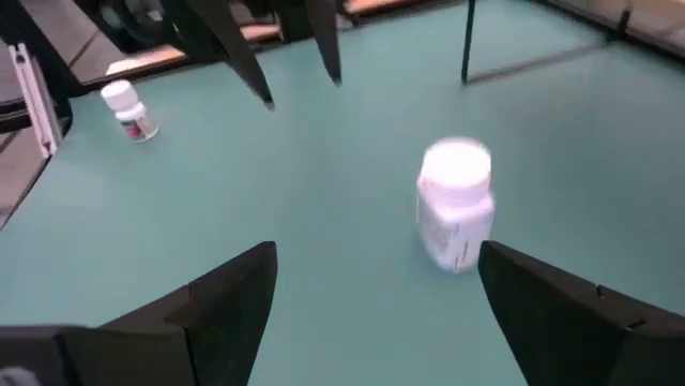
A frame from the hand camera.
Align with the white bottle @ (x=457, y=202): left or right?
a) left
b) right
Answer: b
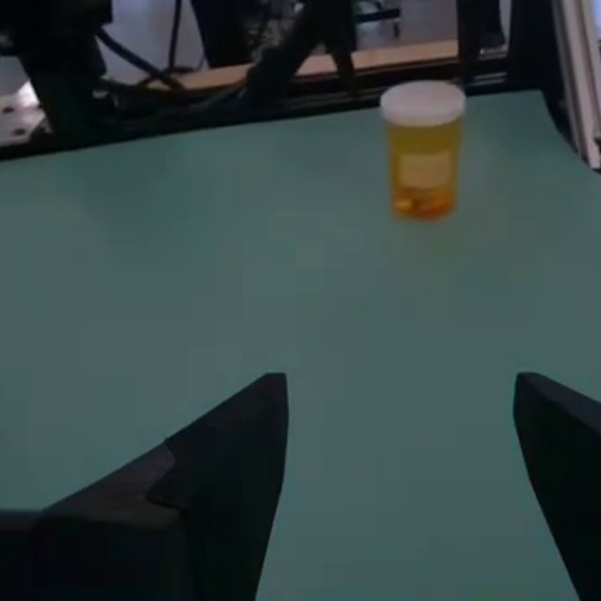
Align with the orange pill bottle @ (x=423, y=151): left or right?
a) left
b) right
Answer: b
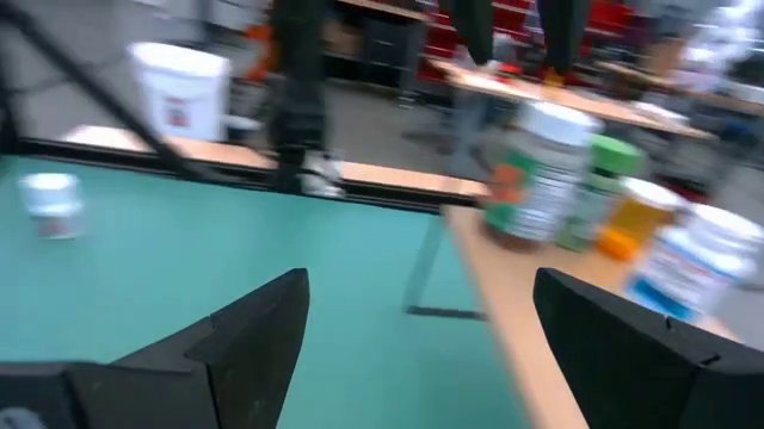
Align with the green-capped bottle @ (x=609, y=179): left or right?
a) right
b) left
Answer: a
